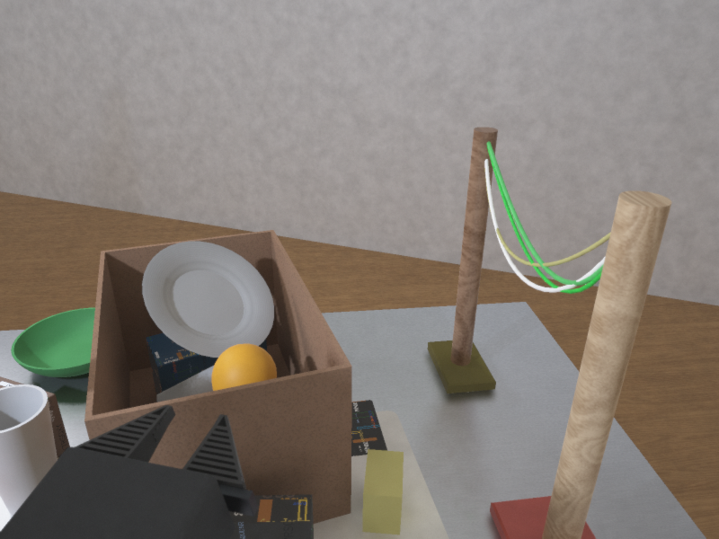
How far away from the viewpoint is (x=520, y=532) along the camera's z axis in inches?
20.16

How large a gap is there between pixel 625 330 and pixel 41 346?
71.1 cm

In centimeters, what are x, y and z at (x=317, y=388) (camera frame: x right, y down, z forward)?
(-3.4, 9.6, 46.6)

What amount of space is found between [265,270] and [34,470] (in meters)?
0.331

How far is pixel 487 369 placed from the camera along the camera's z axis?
725 mm

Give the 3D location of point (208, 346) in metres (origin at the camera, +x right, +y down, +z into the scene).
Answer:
(-0.146, 0.075, 0.561)

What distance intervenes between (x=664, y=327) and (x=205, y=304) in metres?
2.558

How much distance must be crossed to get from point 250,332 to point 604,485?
0.390 metres

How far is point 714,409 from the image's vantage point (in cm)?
212.3

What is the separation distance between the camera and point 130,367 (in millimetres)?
730

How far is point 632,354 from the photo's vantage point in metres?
2.429

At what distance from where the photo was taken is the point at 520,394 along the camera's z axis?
705 mm

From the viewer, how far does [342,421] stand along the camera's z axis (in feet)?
1.612

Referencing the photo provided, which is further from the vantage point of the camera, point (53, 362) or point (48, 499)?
point (53, 362)

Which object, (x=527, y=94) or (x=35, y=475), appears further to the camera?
(x=527, y=94)

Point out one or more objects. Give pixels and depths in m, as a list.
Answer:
- cup [24, 442]: 0.496 m
- block [383, 492]: 0.507 m
- bowl [57, 344]: 0.777 m
- plate [207, 297]: 0.602 m

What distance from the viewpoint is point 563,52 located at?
2.566 m

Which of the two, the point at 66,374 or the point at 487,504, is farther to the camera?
the point at 66,374
